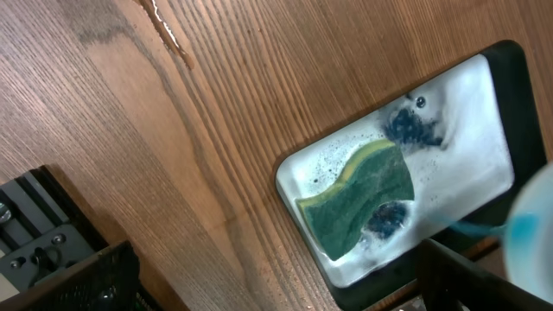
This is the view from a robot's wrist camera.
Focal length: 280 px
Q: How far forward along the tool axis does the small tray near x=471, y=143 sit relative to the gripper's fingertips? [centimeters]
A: 21.5
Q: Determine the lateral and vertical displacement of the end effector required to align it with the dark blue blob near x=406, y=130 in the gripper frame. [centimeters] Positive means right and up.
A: 13.6, -3.2
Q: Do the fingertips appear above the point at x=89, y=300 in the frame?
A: yes
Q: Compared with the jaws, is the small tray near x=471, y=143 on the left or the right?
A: right
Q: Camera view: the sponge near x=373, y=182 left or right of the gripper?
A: right
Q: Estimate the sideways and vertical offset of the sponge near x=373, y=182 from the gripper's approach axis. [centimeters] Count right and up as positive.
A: 9.2, -6.7
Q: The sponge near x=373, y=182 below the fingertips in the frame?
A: no
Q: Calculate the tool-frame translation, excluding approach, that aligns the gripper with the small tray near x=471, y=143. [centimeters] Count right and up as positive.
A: 21.8, -5.2
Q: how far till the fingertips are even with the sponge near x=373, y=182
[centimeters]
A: 15.7
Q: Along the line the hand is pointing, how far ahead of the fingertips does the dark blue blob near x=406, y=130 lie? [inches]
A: 8.1
